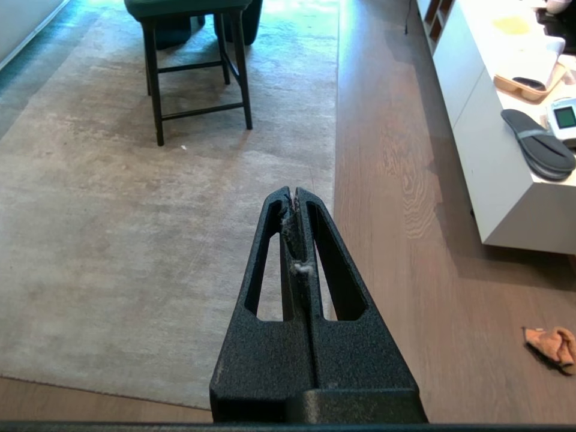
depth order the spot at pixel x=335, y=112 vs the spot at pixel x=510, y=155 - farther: the spot at pixel x=335, y=112
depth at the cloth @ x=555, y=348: 1.15 meters
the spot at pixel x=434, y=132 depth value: 1.83 meters
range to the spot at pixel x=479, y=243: 1.44 meters
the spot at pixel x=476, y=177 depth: 1.39 meters
